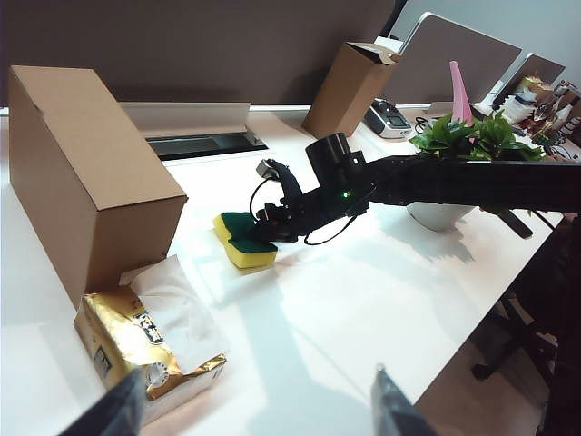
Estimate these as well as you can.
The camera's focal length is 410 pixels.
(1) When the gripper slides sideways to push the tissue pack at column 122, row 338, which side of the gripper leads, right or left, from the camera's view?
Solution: left
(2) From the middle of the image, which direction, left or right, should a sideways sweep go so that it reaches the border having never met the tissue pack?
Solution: right
